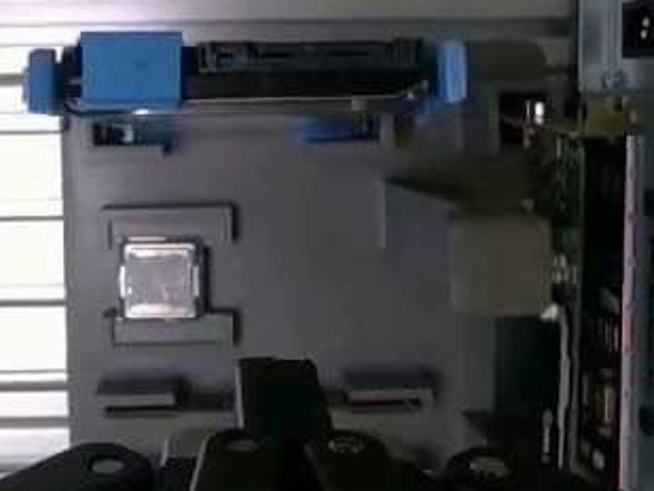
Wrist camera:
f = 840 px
Tell me the distance from the viewpoint to the small square chip located at column 157, row 282.
360 mm
Is it the spot at pixel column 128, row 483 or the spot at pixel column 259, row 337 that's closer to the camera?
the spot at pixel column 128, row 483
Could you estimate how far the spot at pixel column 89, row 246 is from the camera?
363 mm
Figure out the depth difference between the spot at pixel column 479, row 85 and the closer spot at pixel column 274, row 113
117 mm
Could you estimate how far the spot at pixel column 485, row 79 is from the camera?
381 mm
Depth reading at the spot at pixel column 178, row 189?
365 mm
